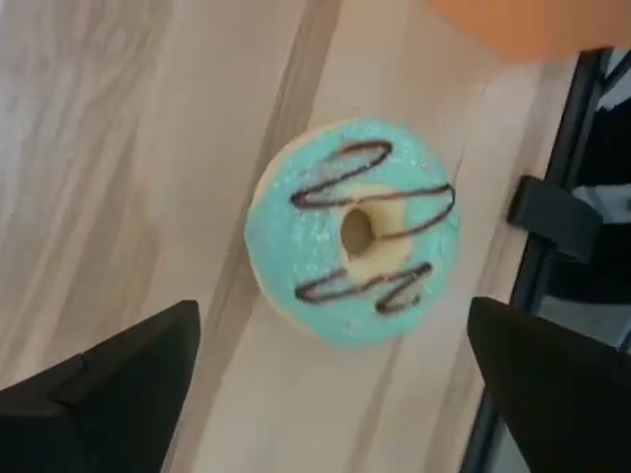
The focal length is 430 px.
(1) In gripper-forward terms, how far away is the teal-frosted doughnut at pixel x=354, y=234 from the tips?
Solution: About 3.0 in.
(2) does the gripper need to shift left to line up with the teal-frosted doughnut at pixel x=354, y=234
Solution: No
